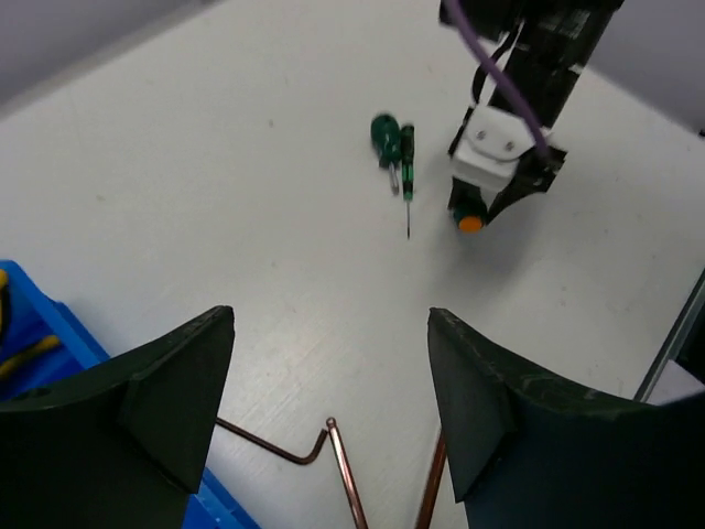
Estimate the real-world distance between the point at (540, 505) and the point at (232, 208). 17 in
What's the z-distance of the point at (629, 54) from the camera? 24 in
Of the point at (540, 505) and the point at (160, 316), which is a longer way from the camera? The point at (160, 316)
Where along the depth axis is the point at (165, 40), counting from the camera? 22 in
